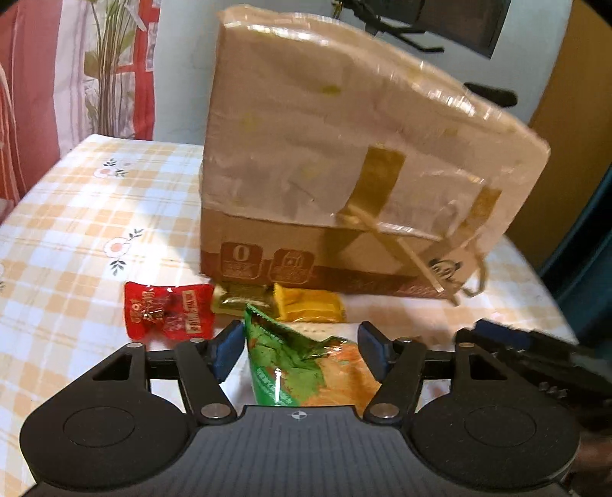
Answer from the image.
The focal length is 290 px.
camera to the point at column 386, row 449 distance pls
I need it in centimetres. Answer: 4.8 centimetres
Which is further into the scene, the point at column 460, row 141 or the point at column 139, row 216? Answer: The point at column 139, row 216
What's the distance from my viewpoint to the point at column 269, row 92 (centimetres)? Answer: 14.2 centimetres
